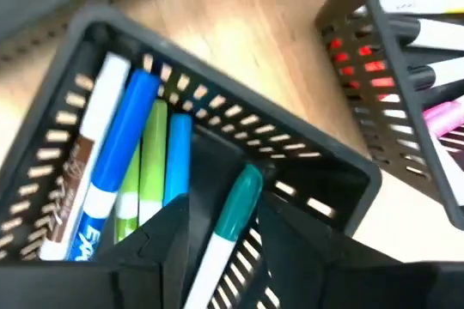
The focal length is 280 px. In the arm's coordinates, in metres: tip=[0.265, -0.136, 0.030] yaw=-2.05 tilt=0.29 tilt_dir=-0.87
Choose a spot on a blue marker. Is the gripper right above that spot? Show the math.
Blue marker: pixel (116, 163)
Where the gripper would land: (209, 187)
Gap right in the picture ≈ -0.040 m
Gap up in the picture ≈ 0.015 m
Picture right, in the arm's axes = (cos(yaw), sin(yaw)) = (cos(-2.05), sin(-2.05)) = (-0.461, -0.887)
Picture up, in the arm's axes = (-sin(yaw), cos(yaw)) = (0.887, -0.461)
Move = gap right × picture right + gap up × picture up = -0.040 × (-0.461, -0.887) + 0.015 × (0.887, -0.461) = (0.032, 0.029) m
New position = tip + move = (0.265, -0.136) + (0.032, 0.029) = (0.297, -0.107) m
Length of the move = √(0.032² + 0.029²) = 0.043 m
Lined up (within 0.02 m)? 0.043 ≥ 0.02, so no
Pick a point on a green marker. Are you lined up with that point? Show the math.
Green marker: pixel (150, 163)
Where the gripper would land: (209, 187)
Gap right in the picture ≈ -0.027 m
Gap up in the picture ≈ 0.014 m
Picture right, in the arm's axes = (cos(yaw), sin(yaw)) = (cos(-2.05), sin(-2.05)) = (-0.461, -0.887)
Picture up, in the arm's axes = (-sin(yaw), cos(yaw)) = (0.887, -0.461)
Move = gap right × picture right + gap up × picture up = -0.027 × (-0.461, -0.887) + 0.014 × (0.887, -0.461) = (0.025, 0.017) m
New position = tip + move = (0.265, -0.136) + (0.025, 0.017) = (0.290, -0.119) m
Length of the move = √(0.025² + 0.017²) = 0.030 m
Lined up (within 0.02 m)? 0.030 ≥ 0.02, so no
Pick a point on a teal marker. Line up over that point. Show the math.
Teal marker: pixel (229, 218)
Where the gripper would land: (209, 187)
Gap right in the picture ≈ 0.009 m
Gap up in the picture ≈ -0.012 m
Picture right, in the arm's axes = (cos(yaw), sin(yaw)) = (cos(-2.05), sin(-2.05)) = (-0.461, -0.887)
Picture up, in the arm's axes = (-sin(yaw), cos(yaw)) = (0.887, -0.461)
Move = gap right × picture right + gap up × picture up = 0.009 × (-0.461, -0.887) + (-0.012) × (0.887, -0.461) = (-0.015, -0.002) m
New position = tip + move = (0.265, -0.136) + (-0.015, -0.002) = (0.250, -0.138) m
Length of the move = √((-0.015)² + (-0.002)²) = 0.015 m
Already lined up (within 0.02 m)? 0.015 < 0.02, so yes
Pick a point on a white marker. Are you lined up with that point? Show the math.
White marker: pixel (82, 175)
Where the gripper would land: (209, 187)
Gap right in the picture ≈ -0.052 m
Gap up in the picture ≈ 0.011 m
Picture right, in the arm's axes = (cos(yaw), sin(yaw)) = (cos(-2.05), sin(-2.05)) = (-0.461, -0.887)
Picture up, in the arm's axes = (-sin(yaw), cos(yaw)) = (0.887, -0.461)
Move = gap right × picture right + gap up × picture up = -0.052 × (-0.461, -0.887) + 0.011 × (0.887, -0.461) = (0.034, 0.041) m
New position = tip + move = (0.265, -0.136) + (0.034, 0.041) = (0.299, -0.095) m
Length of the move = √(0.034² + 0.041²) = 0.053 m
Lined up (within 0.02 m)? 0.053 ≥ 0.02, so no
